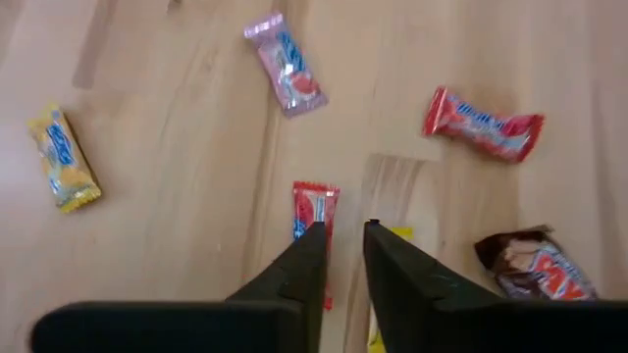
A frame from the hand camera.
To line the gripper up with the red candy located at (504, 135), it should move 0.09 meters right and 0.02 meters up.
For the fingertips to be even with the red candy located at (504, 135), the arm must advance 0.07 meters.
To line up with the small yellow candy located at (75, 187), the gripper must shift left.
